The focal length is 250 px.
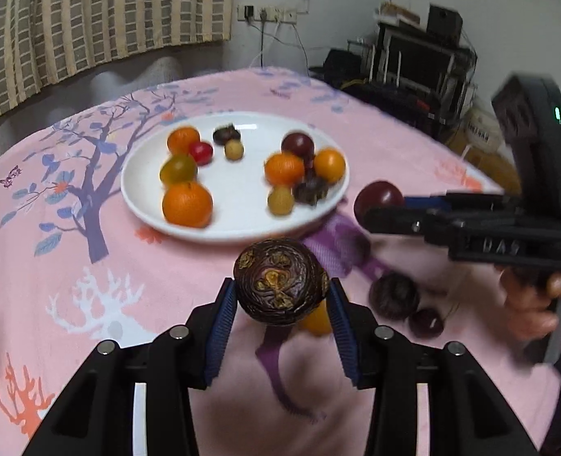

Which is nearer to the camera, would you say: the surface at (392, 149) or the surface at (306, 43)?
The surface at (392, 149).

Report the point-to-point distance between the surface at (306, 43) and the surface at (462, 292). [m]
1.401 metres.

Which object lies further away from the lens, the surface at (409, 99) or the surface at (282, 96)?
The surface at (409, 99).

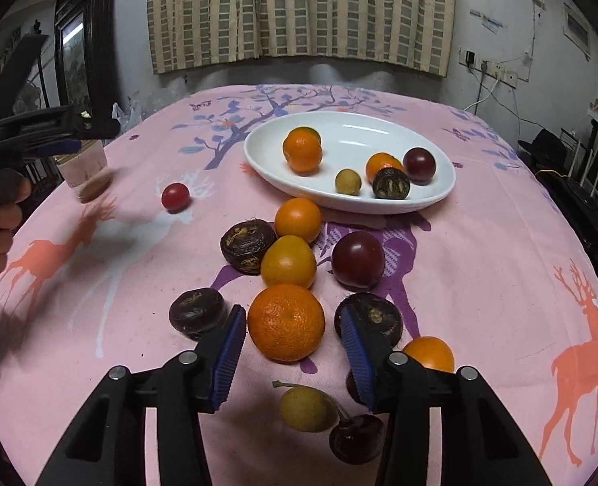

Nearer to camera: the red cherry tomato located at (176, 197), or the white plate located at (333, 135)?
The red cherry tomato.

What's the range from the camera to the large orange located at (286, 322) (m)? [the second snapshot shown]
0.122 metres.

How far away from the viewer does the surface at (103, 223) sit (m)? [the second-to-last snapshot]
0.217 metres.

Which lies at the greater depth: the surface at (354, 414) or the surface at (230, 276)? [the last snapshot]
The surface at (230, 276).

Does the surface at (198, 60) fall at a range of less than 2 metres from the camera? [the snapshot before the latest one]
Yes.

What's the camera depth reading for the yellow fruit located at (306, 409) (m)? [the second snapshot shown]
0.100 metres.

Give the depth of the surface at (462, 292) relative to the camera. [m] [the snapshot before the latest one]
0.193 metres.

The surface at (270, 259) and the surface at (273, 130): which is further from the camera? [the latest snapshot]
The surface at (273, 130).

